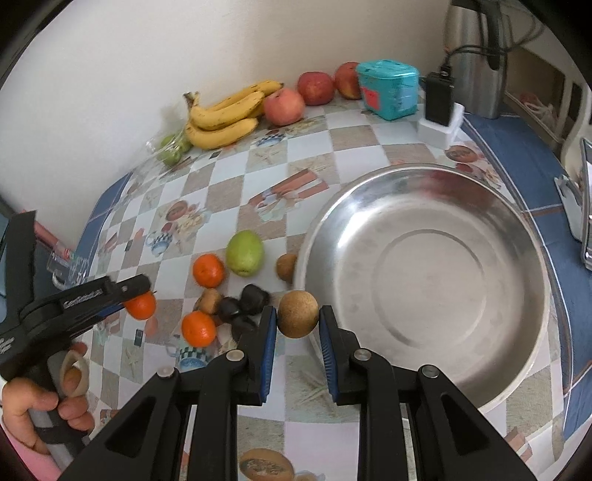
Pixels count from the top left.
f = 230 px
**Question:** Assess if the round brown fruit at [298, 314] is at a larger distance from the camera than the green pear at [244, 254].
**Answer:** nope

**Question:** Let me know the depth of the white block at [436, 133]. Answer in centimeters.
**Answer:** 22.5 cm

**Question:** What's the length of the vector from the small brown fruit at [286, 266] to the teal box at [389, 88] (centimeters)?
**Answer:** 28.7 cm

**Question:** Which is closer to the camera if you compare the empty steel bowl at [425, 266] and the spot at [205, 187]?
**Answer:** the empty steel bowl at [425, 266]

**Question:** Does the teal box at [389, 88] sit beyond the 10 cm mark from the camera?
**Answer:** yep

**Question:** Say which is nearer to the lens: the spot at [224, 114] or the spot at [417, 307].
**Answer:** the spot at [417, 307]

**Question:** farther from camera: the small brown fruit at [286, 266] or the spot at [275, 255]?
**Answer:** the spot at [275, 255]

